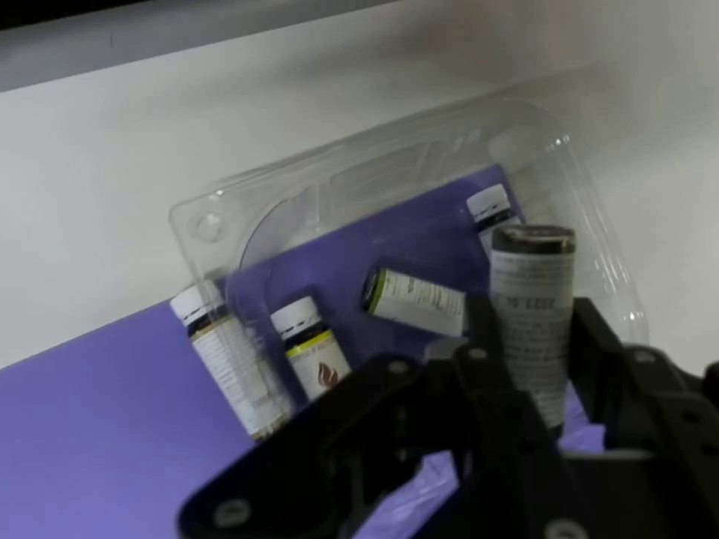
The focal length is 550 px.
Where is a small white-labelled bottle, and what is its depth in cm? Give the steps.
Location: (313, 352)
Opposite edges: (287, 359), (333, 335)
Apparent size = √((333 − 287)² + (359 − 335)²) = 52 px
Actual size ≈ 2.4 cm
Distance = focal length × actual size ÷ apparent size = 550 × 2.4 ÷ 52 = 25.4 cm
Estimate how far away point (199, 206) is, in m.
0.274
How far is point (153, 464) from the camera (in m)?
0.259
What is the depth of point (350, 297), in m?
0.287
